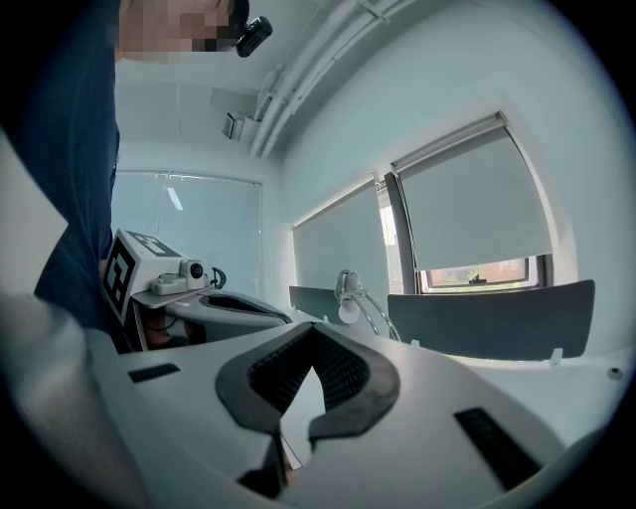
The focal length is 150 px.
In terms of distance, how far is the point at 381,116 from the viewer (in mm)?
697

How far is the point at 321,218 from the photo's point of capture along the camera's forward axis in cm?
137.8

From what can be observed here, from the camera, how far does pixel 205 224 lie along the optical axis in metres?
1.35

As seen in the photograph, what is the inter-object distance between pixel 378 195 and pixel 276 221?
4.124 ft

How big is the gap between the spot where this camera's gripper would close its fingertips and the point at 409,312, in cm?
62.2

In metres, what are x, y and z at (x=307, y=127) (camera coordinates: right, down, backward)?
(-0.108, -1.358, -1.380)

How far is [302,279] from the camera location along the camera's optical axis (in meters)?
1.64

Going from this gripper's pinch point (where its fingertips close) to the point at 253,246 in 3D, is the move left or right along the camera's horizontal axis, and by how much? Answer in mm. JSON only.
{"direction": "left", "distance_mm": 713}

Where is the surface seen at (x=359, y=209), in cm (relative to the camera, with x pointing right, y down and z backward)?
(29.6, -29.5, -102.0)

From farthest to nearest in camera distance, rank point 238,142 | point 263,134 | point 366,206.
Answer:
point 238,142, point 263,134, point 366,206

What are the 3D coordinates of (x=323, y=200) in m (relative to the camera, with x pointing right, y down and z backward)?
(0.052, -0.434, -1.244)

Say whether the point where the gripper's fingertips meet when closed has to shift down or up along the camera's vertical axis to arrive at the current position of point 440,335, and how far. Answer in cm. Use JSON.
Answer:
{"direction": "down", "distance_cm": 26.6}

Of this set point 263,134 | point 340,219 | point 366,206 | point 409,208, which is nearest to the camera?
point 409,208

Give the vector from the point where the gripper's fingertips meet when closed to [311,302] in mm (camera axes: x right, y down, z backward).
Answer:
(-41, 371, -1084)

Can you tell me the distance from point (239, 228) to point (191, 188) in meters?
0.72

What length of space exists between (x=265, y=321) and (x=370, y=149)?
3.343 ft

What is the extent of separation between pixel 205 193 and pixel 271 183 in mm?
816

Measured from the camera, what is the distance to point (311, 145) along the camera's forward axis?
1310 mm

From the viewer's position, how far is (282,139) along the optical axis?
184.4cm

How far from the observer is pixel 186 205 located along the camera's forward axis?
124.6cm

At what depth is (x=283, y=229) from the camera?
182.3 centimetres

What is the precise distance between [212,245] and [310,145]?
4.703 feet

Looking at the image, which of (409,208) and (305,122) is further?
(305,122)

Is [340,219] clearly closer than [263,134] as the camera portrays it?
Yes

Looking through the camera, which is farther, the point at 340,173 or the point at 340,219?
the point at 340,219

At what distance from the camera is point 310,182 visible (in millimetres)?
1309

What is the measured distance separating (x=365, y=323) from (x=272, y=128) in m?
2.17
